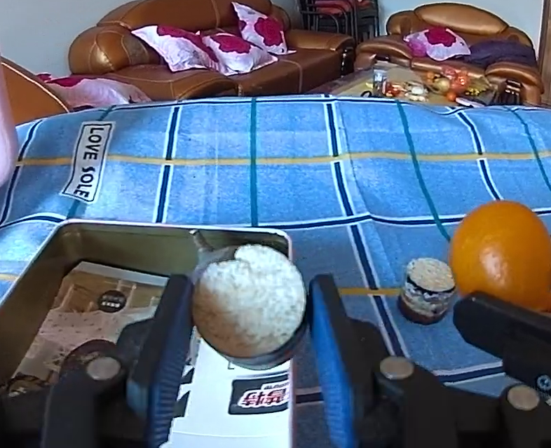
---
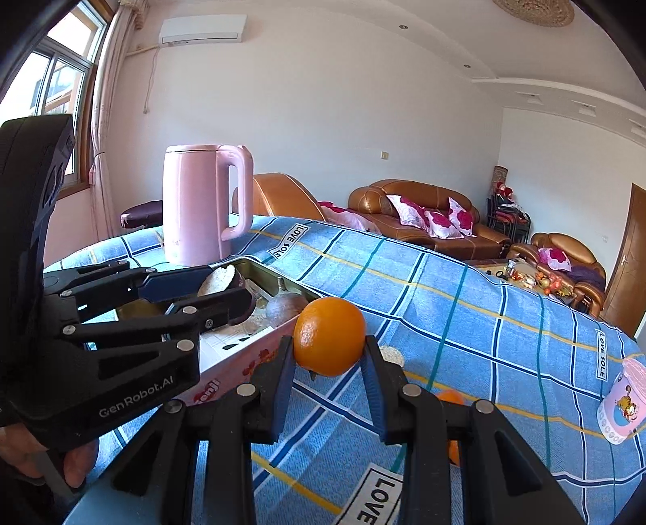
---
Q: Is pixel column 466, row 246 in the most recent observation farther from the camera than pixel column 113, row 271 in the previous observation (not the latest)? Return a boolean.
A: true
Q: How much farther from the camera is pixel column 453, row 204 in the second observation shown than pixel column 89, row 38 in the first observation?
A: 23.1 inches
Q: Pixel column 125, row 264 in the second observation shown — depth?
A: 5.2 inches
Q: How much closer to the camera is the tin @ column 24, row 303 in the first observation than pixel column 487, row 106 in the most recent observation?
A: 97.0 inches
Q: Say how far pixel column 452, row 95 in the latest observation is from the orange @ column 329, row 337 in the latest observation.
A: 153.3 inches
